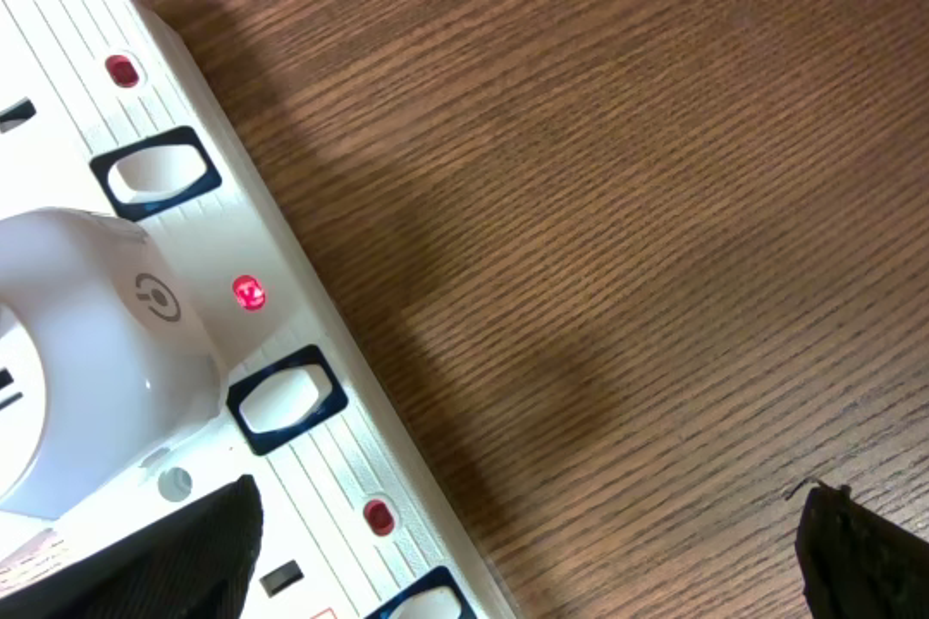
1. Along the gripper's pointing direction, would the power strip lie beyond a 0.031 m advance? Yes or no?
Yes
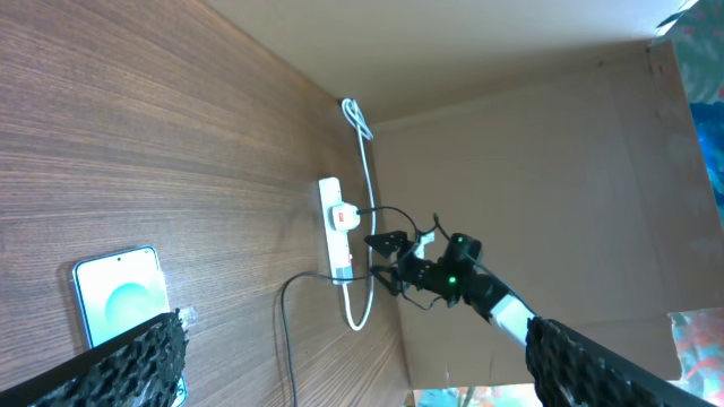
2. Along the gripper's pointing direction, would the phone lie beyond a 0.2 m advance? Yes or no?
No
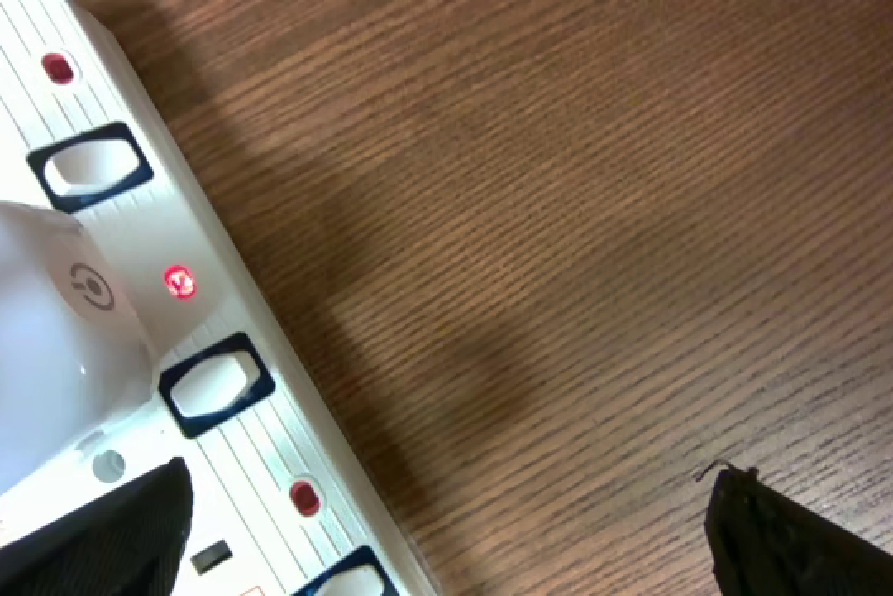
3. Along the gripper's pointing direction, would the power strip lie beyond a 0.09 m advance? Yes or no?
No
